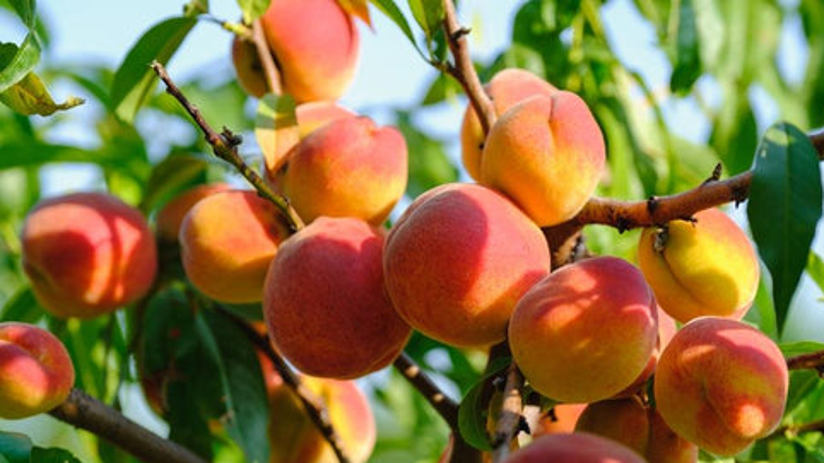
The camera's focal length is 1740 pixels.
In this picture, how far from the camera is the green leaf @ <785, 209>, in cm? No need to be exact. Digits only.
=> 76
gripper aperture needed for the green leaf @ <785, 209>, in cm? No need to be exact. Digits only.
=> 3
